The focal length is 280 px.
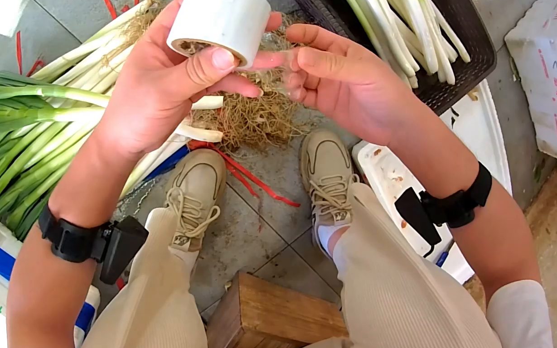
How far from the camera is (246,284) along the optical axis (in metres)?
0.580

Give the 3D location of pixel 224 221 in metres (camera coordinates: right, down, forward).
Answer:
(-0.115, 0.102, 0.588)

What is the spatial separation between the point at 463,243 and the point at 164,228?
1.218 feet

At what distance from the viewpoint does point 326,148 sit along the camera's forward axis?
53.3 centimetres

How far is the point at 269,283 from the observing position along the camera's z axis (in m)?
0.640

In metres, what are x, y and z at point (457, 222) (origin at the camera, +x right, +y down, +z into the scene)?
(0.189, 0.041, 0.247)

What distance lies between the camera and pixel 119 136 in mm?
178

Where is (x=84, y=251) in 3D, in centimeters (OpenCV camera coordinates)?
(-17.2, 6.3, 19.7)

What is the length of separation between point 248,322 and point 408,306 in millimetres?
328

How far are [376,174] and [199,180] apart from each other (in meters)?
0.367

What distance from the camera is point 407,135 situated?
9.30 inches

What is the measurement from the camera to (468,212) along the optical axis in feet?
0.771

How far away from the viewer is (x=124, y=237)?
22.0 centimetres

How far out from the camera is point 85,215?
7.54 inches

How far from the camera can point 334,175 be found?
0.534 meters
